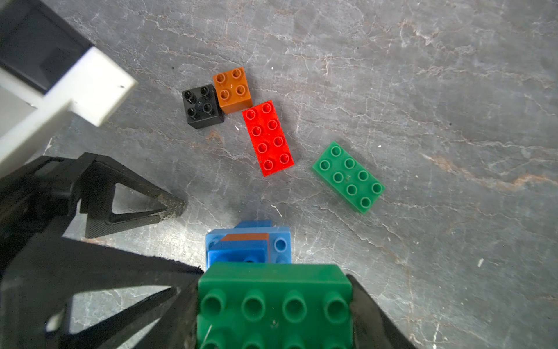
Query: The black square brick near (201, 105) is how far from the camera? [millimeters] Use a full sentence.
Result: The camera is separated from the black square brick near (201, 105) by 194 mm.
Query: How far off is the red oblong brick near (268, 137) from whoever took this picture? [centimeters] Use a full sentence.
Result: The red oblong brick near (268, 137) is at a depth of 18.8 cm.
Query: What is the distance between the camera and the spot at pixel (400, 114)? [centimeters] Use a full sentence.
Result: Along the camera's viewing axis, the spot at pixel (400, 114) is 20.5 cm out.
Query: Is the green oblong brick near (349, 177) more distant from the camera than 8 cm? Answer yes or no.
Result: Yes
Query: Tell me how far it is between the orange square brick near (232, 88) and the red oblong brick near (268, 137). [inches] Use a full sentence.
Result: The real-world distance between the orange square brick near (232, 88) and the red oblong brick near (268, 137) is approximately 2.3 in.
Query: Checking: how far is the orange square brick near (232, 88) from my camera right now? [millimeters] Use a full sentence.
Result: The depth of the orange square brick near (232, 88) is 192 mm.
